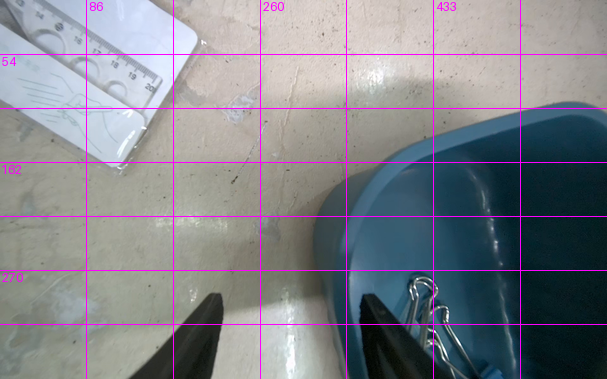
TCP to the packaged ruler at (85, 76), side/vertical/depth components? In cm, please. 10.3 centimeters to the left, 8.6 centimeters up and 5.2 centimeters forward in the hand's frame.
